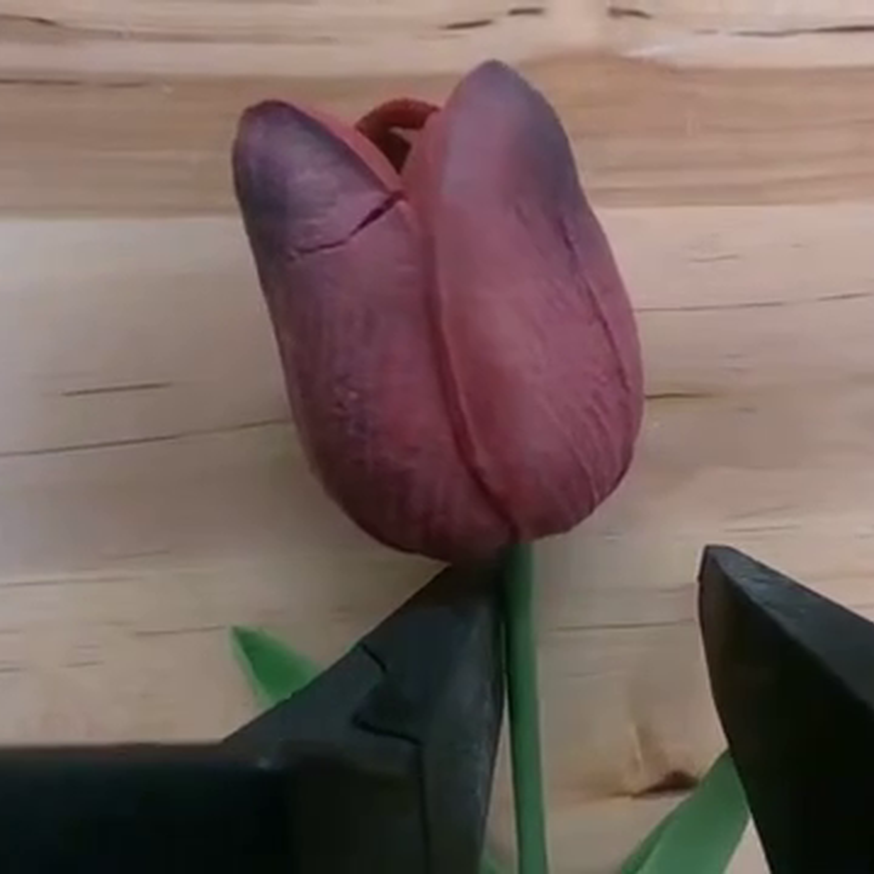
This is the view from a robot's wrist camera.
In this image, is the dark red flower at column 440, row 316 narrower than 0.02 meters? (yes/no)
no
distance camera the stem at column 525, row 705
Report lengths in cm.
around 11 centimeters
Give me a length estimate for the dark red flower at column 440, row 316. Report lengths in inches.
around 2 inches
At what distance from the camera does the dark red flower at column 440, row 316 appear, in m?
around 0.07 meters
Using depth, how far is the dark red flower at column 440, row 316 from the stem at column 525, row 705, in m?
around 0.06 meters
